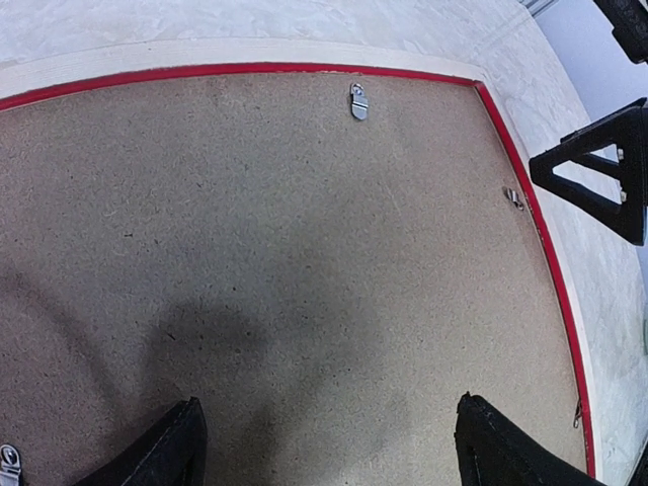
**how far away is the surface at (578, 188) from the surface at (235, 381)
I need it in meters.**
Approximately 0.195 m.

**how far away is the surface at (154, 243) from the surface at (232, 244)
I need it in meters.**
Approximately 0.026 m.

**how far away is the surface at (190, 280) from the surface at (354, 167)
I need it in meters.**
Approximately 0.083 m.

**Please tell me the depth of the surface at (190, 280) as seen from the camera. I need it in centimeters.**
That's 10.8 cm.

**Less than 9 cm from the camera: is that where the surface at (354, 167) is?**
no

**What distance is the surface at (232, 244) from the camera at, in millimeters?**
118 mm, roughly.

